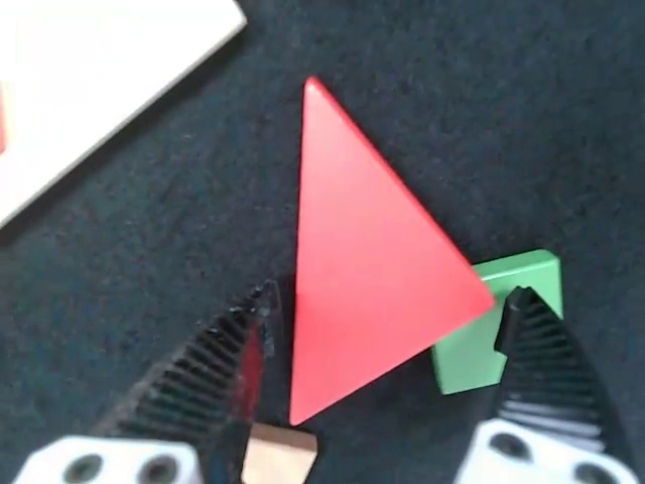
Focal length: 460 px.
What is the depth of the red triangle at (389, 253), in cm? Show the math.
True span ≈ 4.2 cm
Endpoints: (297, 249), (465, 257)
Span in the image = √((465 − 297)² + (257 − 249)²) = 168 px
Distance = focal length × true span ÷ span in the image = 460 × 4.2 ÷ 168 = 11.5 cm
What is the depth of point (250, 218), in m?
0.12
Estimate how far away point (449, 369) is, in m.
0.13
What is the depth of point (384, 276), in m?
0.12
